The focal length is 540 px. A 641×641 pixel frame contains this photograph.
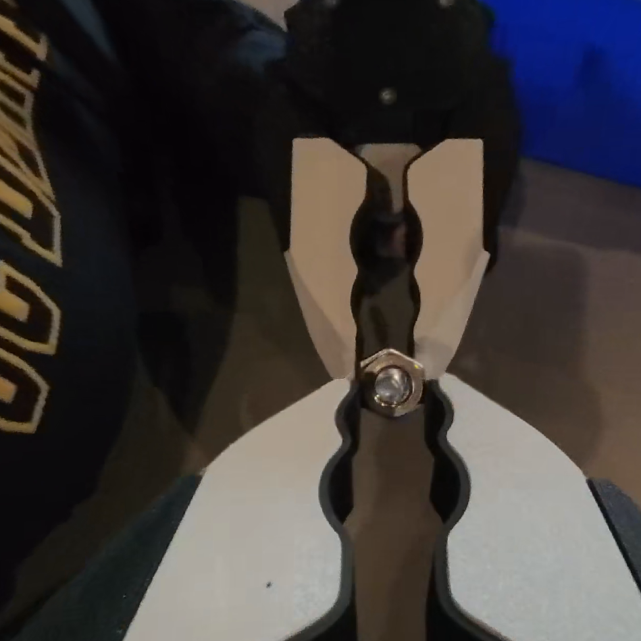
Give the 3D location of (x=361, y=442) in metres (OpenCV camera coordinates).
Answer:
(0.021, 0.061, 0.256)

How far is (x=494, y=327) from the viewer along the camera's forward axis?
280 mm

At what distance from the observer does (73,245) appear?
0.213 metres

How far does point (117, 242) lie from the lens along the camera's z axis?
0.805 ft

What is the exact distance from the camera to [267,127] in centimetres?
21.6

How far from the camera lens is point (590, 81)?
279 mm

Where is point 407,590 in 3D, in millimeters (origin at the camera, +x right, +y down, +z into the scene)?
(39, 119, 217)

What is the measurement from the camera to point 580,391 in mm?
256

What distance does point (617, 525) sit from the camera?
0.073 metres

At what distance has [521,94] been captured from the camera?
0.995 feet

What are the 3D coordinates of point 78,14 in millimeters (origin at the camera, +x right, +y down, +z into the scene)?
(-95, -119, 271)

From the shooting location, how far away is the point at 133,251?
328 millimetres
